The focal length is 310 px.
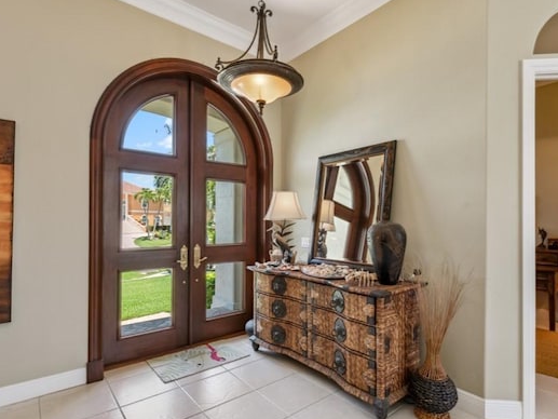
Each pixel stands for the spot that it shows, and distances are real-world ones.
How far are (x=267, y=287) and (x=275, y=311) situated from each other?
245mm

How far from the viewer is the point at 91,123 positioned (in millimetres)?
2761

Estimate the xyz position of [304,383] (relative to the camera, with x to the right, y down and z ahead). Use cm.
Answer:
(23, 149, 253)

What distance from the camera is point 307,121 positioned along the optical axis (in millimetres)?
3649

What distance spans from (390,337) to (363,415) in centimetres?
58

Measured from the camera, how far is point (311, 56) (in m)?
3.65

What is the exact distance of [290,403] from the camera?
7.38 feet

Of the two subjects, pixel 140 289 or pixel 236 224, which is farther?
pixel 236 224

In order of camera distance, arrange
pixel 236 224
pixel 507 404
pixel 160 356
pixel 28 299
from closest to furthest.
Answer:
pixel 507 404, pixel 28 299, pixel 160 356, pixel 236 224

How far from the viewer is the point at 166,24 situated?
321cm

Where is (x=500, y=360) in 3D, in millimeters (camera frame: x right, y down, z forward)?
(1560, 1061, 2032)

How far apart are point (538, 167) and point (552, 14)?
2.88 meters

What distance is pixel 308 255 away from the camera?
3421mm

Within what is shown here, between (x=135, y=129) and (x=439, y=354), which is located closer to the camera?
(x=439, y=354)

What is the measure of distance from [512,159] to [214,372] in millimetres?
2963

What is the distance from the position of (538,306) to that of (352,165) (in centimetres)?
355

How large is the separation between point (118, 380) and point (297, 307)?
1.68 meters

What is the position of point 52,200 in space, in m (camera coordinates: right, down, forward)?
(-1.83, -0.07, 2.58)

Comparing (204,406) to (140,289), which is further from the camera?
(140,289)

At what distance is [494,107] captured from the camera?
212 centimetres

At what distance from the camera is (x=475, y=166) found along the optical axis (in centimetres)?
216

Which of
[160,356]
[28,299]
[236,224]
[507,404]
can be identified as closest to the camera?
[507,404]

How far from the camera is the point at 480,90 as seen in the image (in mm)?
2167
